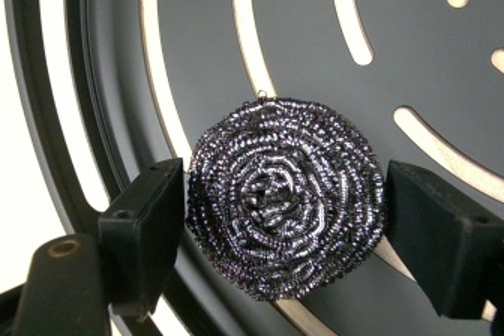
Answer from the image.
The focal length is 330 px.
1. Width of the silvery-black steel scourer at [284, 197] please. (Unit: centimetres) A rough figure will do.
5 cm
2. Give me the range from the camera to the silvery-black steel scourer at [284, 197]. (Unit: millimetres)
79 mm
